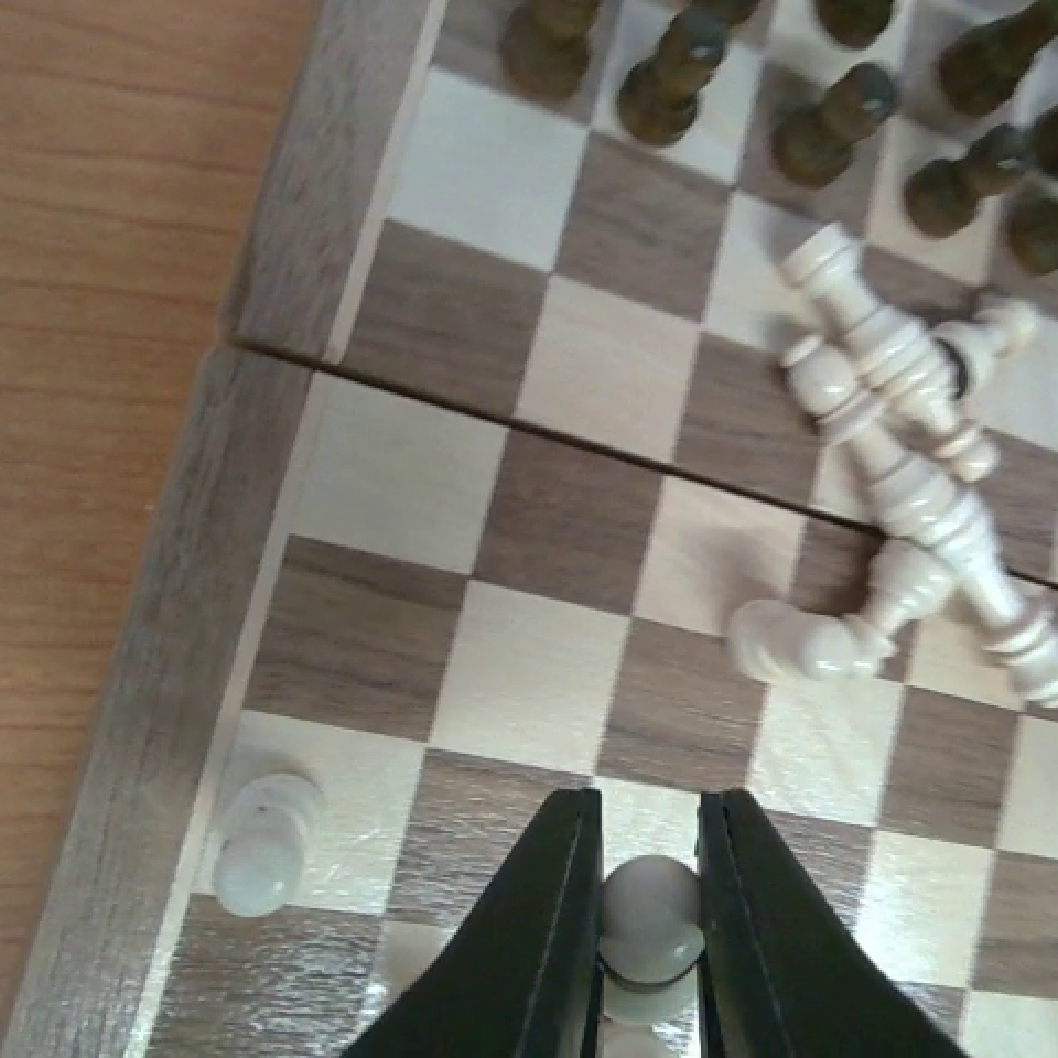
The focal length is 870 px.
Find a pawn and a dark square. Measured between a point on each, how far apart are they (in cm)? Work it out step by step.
Pawn: at (812, 144), depth ≈ 16.7 cm
Dark square: at (355, 640), depth ≈ 14.6 cm
Difference across the image ≈ 12.4 cm
Depth difference = 16.7 − 14.6 = 2.1 cm
Straight-line distance = √(difference across the image² + depth difference²) = √(12.4² + 2.1²) = 12.6 cm
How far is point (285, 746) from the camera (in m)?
0.142
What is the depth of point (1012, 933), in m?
0.185
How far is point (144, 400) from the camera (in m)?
0.160
